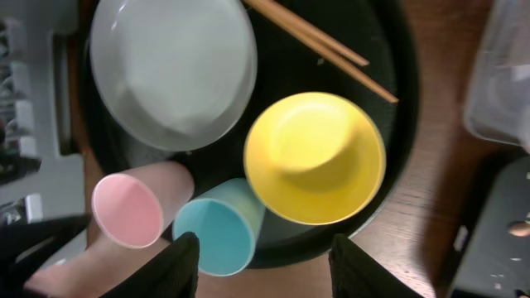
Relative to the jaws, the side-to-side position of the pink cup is 0.132 m to the left.
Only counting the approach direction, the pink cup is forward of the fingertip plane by 0.168 m.
